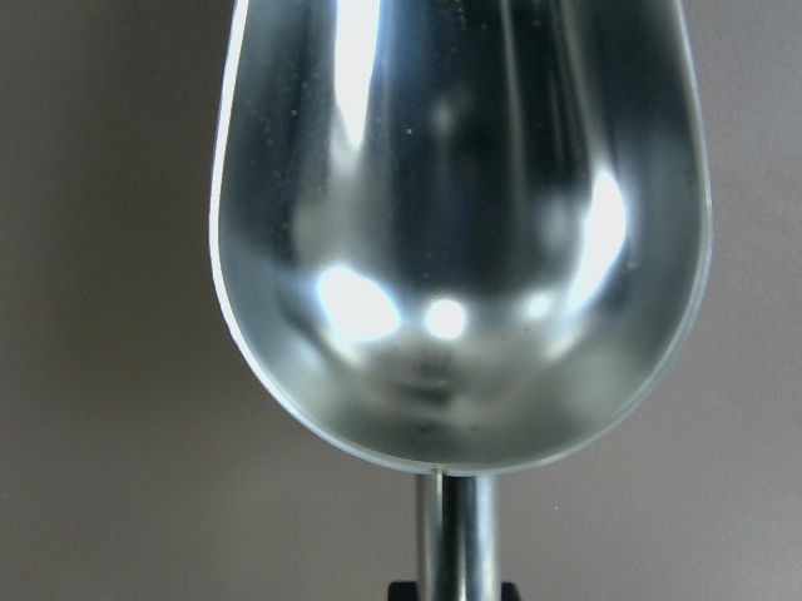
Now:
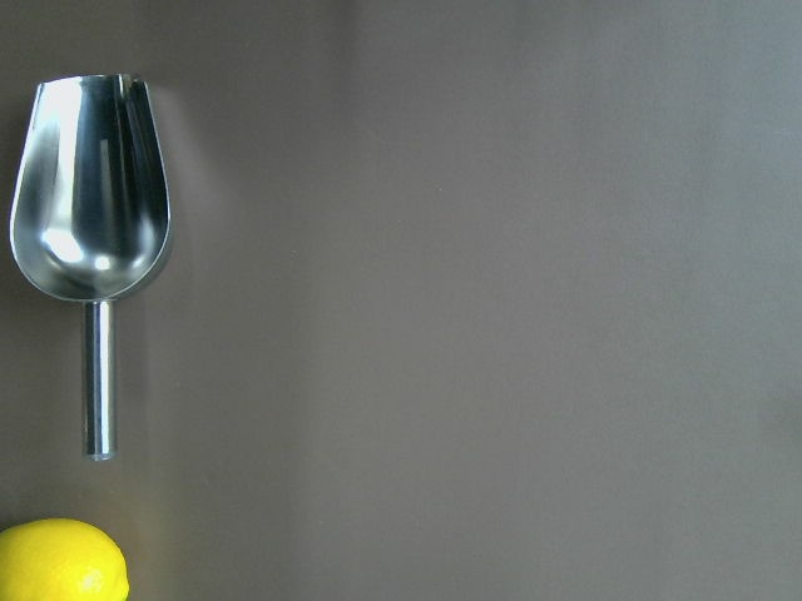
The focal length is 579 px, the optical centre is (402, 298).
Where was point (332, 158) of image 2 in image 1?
out of view
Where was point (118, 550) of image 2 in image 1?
out of view
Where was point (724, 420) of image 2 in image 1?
out of view
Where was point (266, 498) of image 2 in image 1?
out of view
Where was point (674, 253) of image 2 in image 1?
out of view
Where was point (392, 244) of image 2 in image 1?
out of view
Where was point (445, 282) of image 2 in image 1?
out of view
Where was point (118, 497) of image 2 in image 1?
out of view
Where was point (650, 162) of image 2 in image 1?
out of view
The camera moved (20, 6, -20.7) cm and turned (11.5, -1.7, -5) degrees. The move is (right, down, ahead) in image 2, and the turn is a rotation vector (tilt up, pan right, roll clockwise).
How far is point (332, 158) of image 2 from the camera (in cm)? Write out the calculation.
Match in image 1: out of view, so can't triangulate
Estimated depth ≈ 37.7 cm
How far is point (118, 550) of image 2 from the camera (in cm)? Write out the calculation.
Match in image 1: out of view, so can't triangulate
Estimated depth ≈ 39.8 cm
